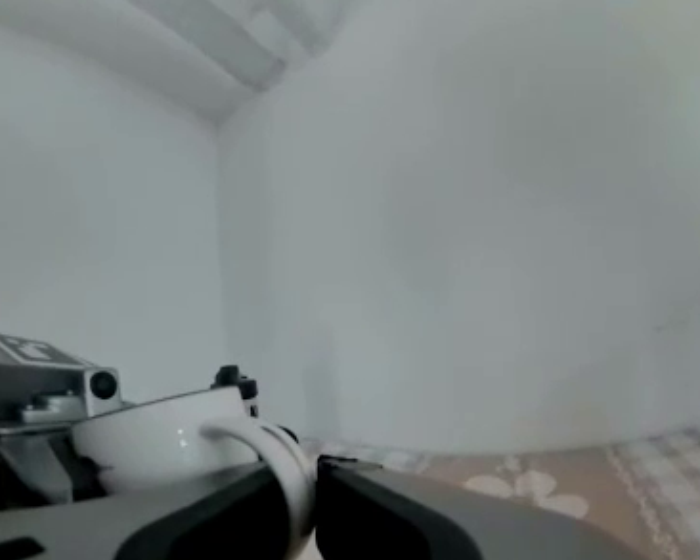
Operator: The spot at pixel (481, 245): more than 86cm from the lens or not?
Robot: No.
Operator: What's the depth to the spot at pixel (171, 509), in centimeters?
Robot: Roughly 5.1cm.
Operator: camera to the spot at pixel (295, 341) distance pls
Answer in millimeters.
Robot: Roughly 685mm.
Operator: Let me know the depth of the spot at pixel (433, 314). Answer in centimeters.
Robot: Roughly 55.7cm.
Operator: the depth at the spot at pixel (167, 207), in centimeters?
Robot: Roughly 71.7cm.
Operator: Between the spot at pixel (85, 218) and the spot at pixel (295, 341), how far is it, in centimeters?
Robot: Roughly 59.3cm.
